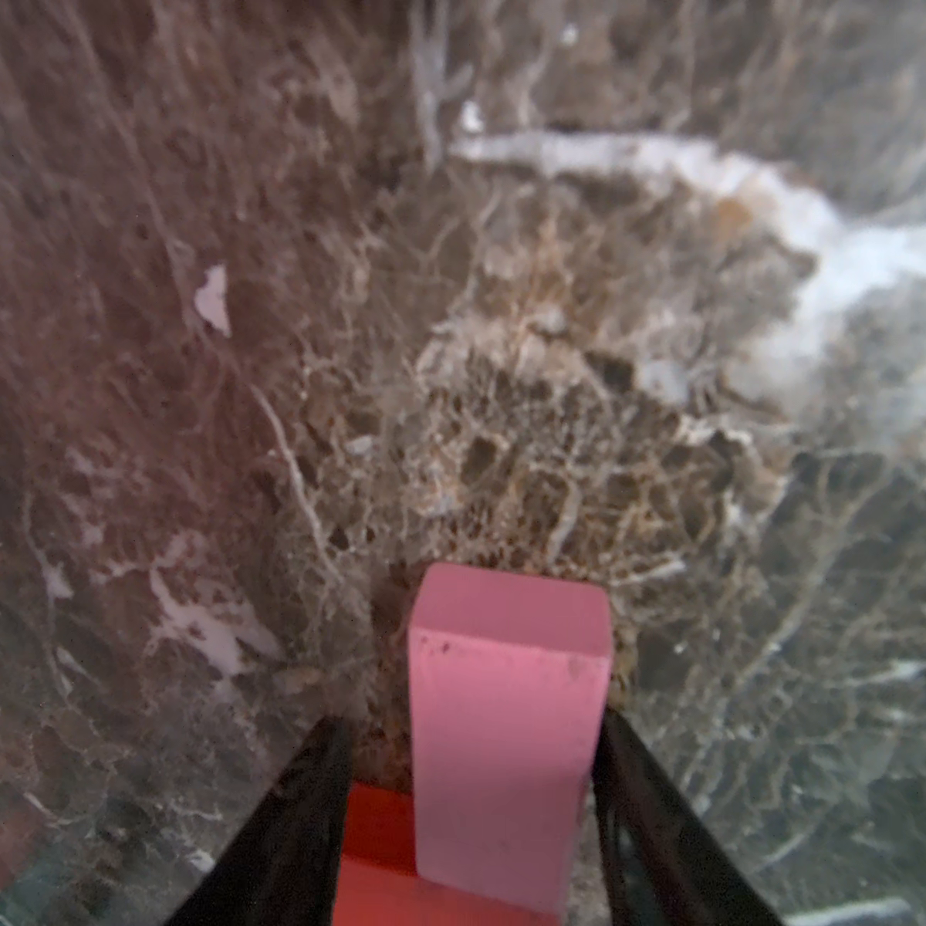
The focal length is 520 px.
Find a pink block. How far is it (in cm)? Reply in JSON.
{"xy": [509, 638], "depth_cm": 7.2}
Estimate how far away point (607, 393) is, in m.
0.07
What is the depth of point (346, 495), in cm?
8.5
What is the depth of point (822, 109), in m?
0.05
